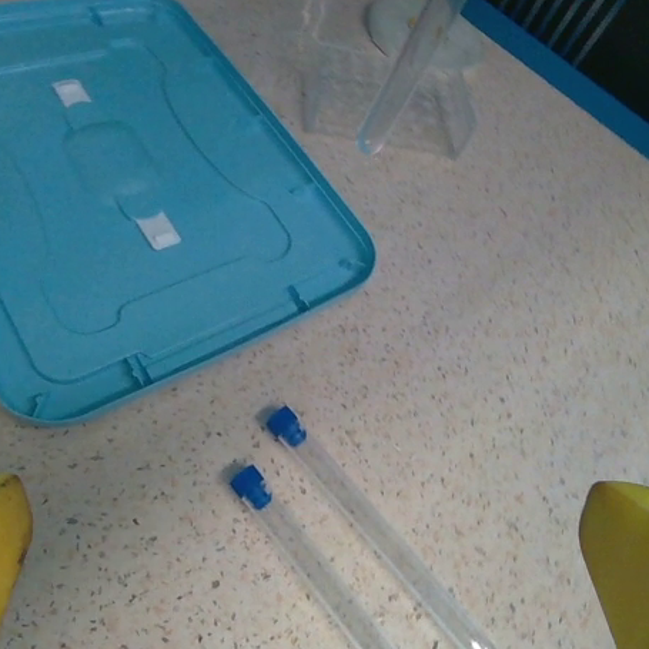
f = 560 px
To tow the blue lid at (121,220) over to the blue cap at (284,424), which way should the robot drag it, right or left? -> right
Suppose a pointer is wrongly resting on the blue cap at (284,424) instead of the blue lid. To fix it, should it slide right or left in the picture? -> left
